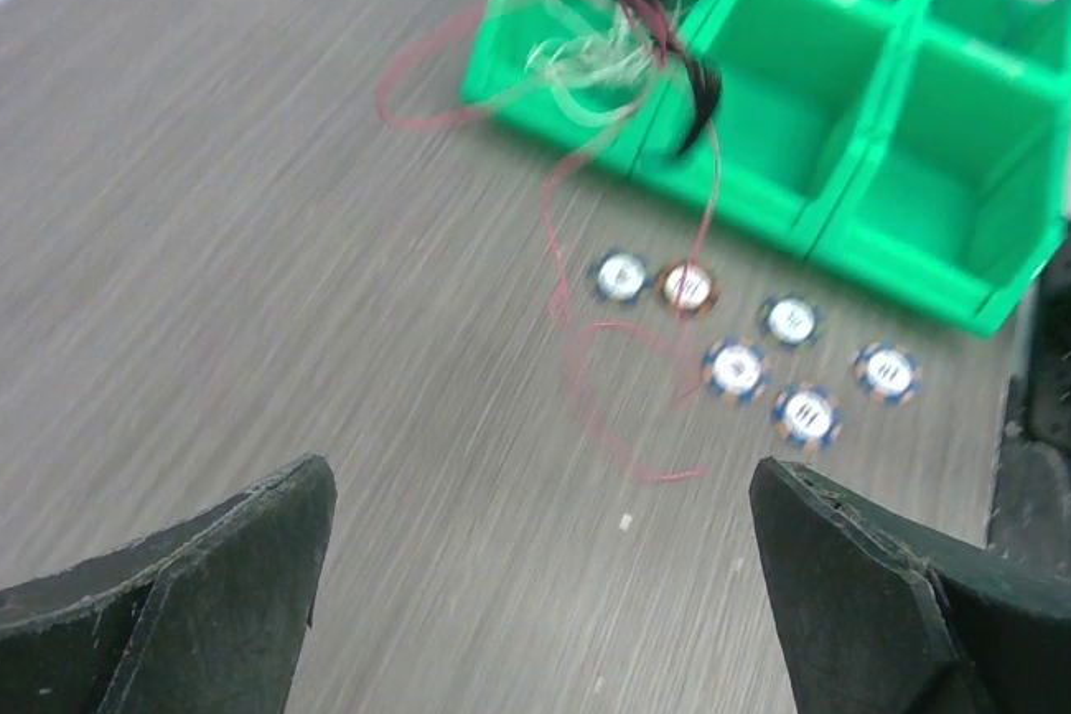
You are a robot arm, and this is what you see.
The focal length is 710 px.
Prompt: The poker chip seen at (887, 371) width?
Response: 4.0 cm

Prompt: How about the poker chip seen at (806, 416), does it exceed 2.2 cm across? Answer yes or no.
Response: yes

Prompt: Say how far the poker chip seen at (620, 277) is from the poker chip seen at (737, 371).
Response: 9.1 cm

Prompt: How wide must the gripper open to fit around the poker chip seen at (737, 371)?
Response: 4.2 cm

